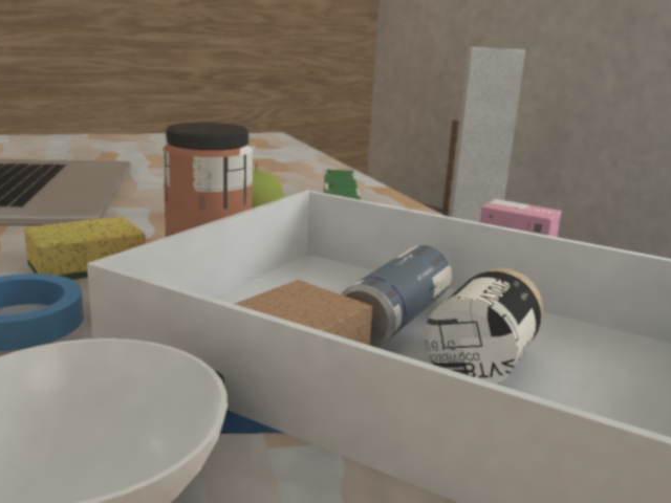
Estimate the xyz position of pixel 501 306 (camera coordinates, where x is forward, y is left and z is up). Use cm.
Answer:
(45.6, -11.6, -3.8)

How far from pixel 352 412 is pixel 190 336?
125 millimetres

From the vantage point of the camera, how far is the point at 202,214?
0.60 metres

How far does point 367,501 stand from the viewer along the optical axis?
14.11 inches

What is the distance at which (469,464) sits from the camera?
0.35m

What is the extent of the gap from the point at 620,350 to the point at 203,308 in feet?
1.14

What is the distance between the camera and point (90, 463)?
1.211 ft

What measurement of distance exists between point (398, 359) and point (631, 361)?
0.27 m

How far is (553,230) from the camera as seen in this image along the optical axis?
715 mm

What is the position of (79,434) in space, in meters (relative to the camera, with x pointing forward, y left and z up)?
(0.388, 0.153, -0.109)

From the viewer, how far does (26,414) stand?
381 mm

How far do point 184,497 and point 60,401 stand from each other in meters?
0.10

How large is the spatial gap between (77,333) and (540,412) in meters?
0.37

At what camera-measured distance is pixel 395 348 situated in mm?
526

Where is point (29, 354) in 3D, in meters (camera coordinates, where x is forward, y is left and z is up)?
(0.388, 0.183, -0.062)

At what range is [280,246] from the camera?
2.238 feet

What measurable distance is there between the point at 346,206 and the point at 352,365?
33.8cm

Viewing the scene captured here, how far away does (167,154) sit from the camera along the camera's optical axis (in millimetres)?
601
